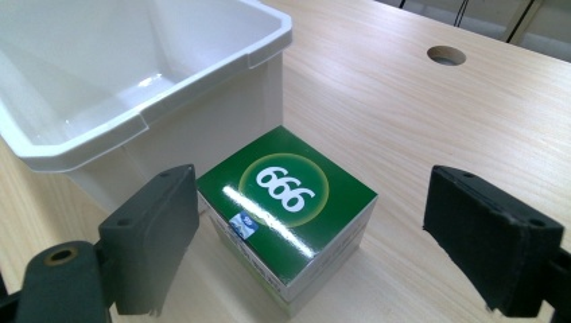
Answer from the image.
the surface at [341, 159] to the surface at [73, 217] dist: 10 inches
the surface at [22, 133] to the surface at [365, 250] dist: 9 inches
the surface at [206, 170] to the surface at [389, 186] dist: 6 inches
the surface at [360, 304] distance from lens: 8 inches
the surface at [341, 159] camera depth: 11 inches
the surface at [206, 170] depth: 9 inches
